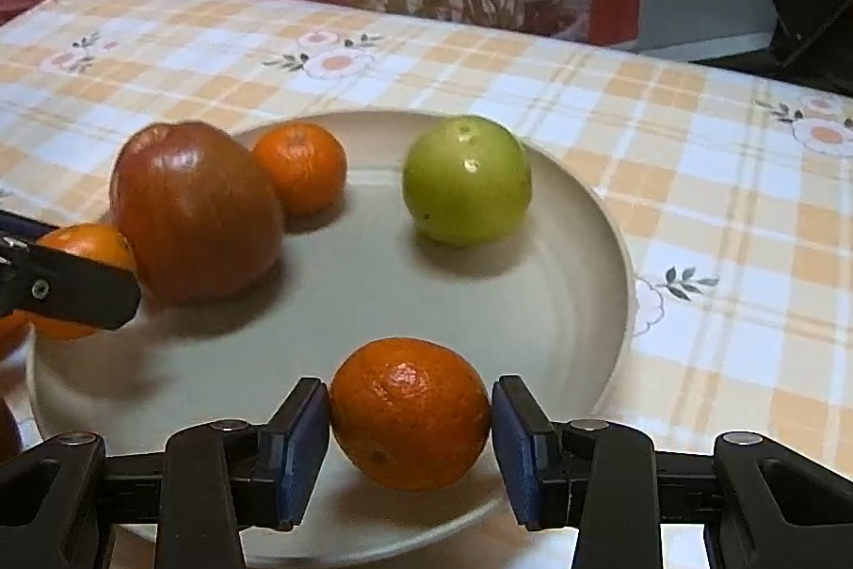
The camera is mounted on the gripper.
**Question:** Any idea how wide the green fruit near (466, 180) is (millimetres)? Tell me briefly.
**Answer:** The green fruit near (466, 180) has a width of 44 mm.

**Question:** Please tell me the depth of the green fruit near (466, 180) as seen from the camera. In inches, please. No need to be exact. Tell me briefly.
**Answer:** The green fruit near (466, 180) lies at roughly 9 in from the camera.

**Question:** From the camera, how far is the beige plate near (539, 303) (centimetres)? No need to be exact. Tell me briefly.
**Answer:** The beige plate near (539, 303) lies at roughly 23 cm from the camera.

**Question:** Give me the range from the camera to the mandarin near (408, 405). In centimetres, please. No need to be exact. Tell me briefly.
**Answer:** The mandarin near (408, 405) has a depth from the camera of 13 cm.

